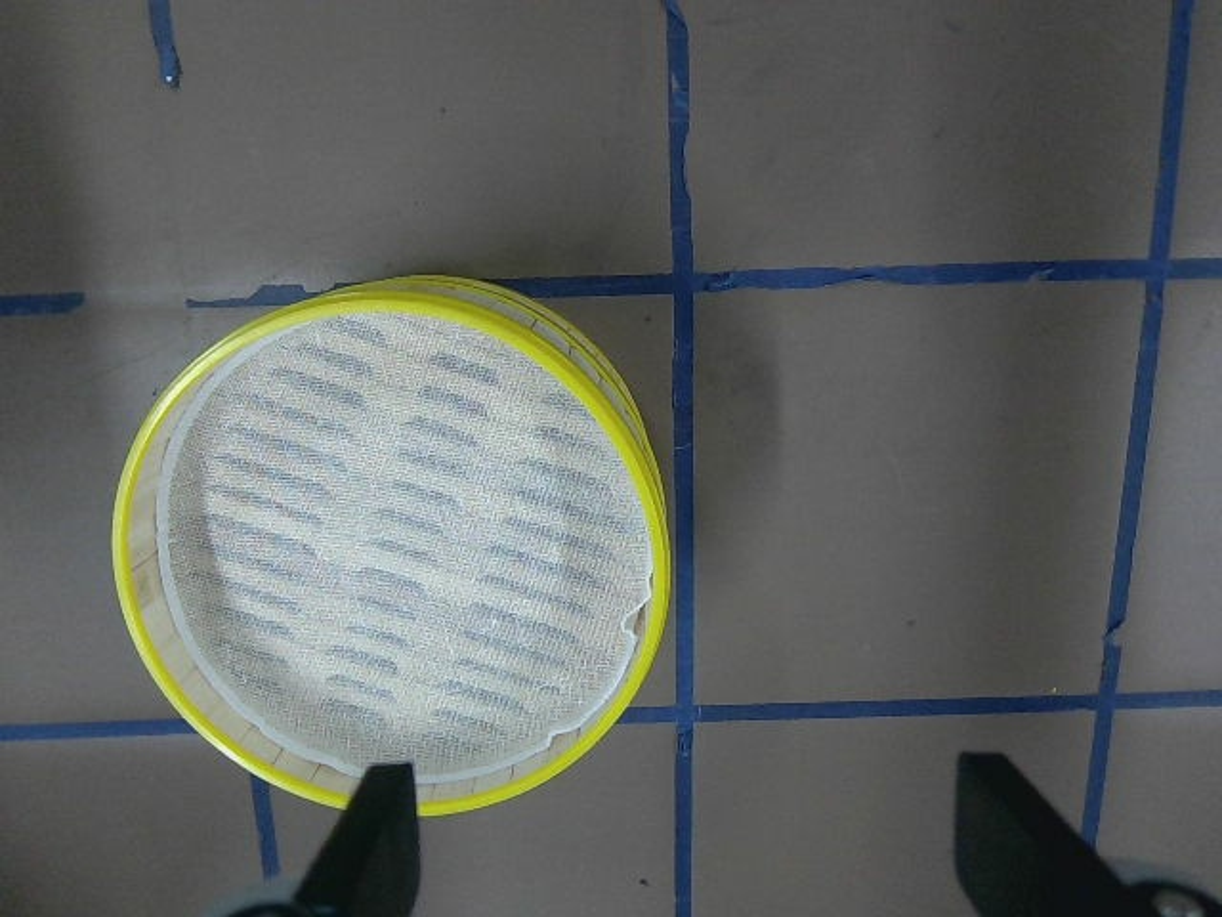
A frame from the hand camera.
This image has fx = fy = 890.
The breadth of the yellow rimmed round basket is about 0.23 m.
